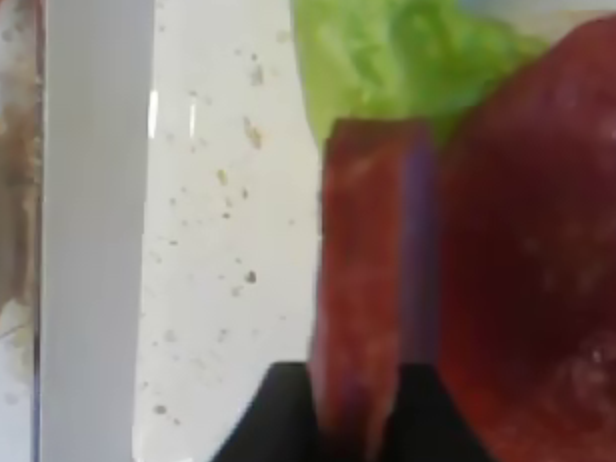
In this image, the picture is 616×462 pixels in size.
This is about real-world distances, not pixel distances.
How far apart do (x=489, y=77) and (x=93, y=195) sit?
10.7cm

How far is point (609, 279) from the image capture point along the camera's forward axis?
0.473 ft

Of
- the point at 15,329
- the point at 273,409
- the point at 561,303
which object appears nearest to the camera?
the point at 273,409

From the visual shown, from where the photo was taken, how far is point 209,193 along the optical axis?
22.5cm

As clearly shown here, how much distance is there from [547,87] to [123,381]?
0.150 meters

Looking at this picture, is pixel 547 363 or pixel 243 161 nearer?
pixel 547 363

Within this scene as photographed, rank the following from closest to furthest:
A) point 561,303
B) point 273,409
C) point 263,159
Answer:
point 273,409, point 561,303, point 263,159

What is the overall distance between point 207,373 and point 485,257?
0.355 ft

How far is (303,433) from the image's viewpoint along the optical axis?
10.1cm

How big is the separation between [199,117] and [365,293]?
129 mm

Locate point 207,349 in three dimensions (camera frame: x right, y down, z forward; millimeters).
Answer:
(-24, 28, 240)

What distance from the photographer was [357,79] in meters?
0.153

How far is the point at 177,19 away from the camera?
0.215 m

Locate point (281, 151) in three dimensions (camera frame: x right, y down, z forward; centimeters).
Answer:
(-0.6, -1.7, 20.9)

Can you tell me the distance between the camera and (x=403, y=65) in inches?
5.94

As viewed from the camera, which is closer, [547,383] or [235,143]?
[547,383]

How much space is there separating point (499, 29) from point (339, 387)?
0.267 ft

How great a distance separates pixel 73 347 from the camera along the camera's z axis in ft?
0.788

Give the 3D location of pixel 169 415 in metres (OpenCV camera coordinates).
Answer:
(-0.035, 0.047, 0.255)

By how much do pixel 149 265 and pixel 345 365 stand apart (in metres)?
0.149

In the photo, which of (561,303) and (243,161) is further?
(243,161)

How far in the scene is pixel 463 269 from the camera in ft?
0.505

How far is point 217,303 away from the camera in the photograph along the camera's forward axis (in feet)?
0.765
